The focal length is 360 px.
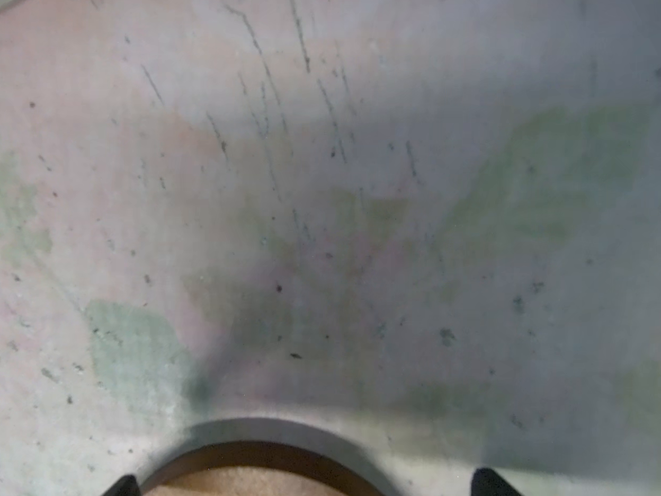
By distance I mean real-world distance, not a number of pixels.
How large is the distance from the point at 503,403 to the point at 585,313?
0.030 meters

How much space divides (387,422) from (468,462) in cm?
2.6

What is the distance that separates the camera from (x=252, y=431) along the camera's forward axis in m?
0.102

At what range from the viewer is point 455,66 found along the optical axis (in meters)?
0.089

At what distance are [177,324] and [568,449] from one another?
11.4cm

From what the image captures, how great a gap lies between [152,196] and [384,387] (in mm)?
80

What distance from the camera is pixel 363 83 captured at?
90mm

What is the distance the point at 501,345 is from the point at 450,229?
32 mm

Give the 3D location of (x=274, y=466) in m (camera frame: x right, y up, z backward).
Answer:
(-0.016, -0.057, -0.094)

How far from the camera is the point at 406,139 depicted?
9.1 cm

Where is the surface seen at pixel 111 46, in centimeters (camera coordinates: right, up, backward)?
(-5.4, 4.6, -8.9)

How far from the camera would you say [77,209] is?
9.4 cm

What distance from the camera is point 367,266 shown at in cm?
9.5

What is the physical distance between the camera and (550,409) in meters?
0.099

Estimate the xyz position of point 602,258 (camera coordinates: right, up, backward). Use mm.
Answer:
(66, -3, -94)

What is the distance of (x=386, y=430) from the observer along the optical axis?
0.101 metres

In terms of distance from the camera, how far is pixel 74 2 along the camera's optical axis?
0.087 meters
